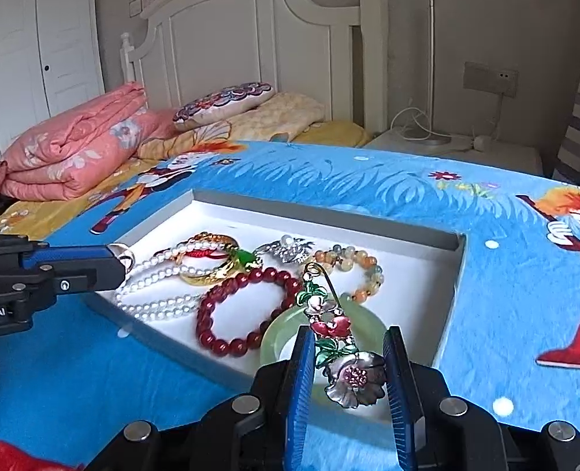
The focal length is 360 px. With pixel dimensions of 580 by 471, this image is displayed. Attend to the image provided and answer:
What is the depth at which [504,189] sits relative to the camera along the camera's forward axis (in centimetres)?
37.6

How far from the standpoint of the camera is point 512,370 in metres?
0.17

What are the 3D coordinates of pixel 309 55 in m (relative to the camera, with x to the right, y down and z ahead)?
(0.050, -0.664, 1.194)

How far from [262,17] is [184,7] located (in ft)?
1.55

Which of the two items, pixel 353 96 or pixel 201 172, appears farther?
pixel 353 96

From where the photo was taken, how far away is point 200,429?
0.238 feet

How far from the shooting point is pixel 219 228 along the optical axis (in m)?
0.36

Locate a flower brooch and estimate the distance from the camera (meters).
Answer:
(354, 378), 0.120 meters

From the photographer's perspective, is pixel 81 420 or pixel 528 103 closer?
pixel 81 420

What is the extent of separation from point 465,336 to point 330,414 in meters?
0.11

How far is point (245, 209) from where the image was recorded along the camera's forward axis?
1.184 feet

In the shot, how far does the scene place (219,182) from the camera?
48.2 centimetres

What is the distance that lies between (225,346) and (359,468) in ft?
0.37

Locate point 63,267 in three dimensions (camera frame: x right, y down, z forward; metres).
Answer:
(-0.121, 0.015, 0.161)

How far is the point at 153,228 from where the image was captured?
35.3 cm

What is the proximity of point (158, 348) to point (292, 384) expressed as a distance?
0.17m

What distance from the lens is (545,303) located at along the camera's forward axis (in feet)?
0.70

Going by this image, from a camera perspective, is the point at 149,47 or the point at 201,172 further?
the point at 149,47
